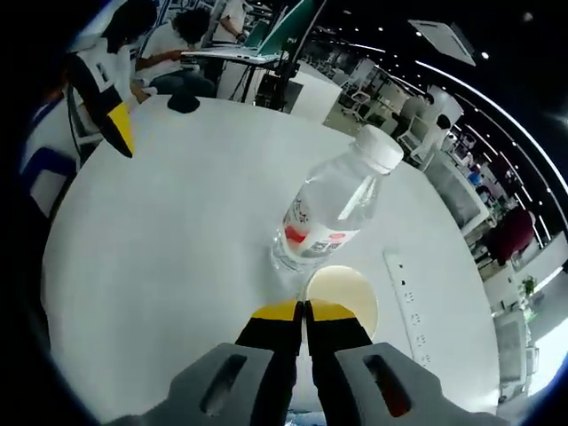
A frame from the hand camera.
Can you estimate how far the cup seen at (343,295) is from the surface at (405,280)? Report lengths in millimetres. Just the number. 227
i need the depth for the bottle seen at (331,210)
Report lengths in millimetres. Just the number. 141
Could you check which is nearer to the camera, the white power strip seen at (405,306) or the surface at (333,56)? white power strip seen at (405,306)
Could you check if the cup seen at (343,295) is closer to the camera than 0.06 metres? No.
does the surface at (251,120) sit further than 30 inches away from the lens No.
